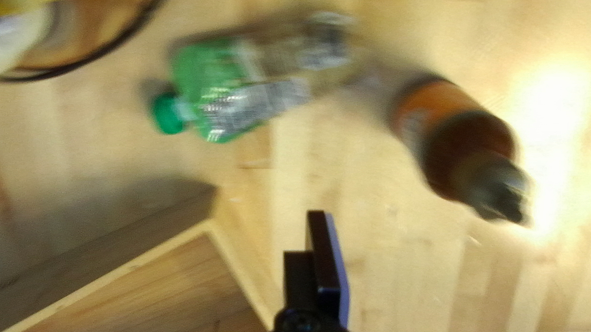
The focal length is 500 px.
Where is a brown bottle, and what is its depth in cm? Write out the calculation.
Position in the image: (464, 147)
Edge pixels: (435, 193), (495, 116)
Size in pixels = √((495 - 435)² + (193 - 116)²) = 98 px
Physical size ≈ 5.4 cm
Distance = focal length × physical size / size in pixels = 500 × 5.4 / 98 = 27.6 cm
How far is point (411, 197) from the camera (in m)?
0.420
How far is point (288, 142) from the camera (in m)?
0.400
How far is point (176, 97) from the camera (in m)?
0.369
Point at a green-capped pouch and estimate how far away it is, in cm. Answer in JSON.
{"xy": [249, 75], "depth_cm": 35.7}
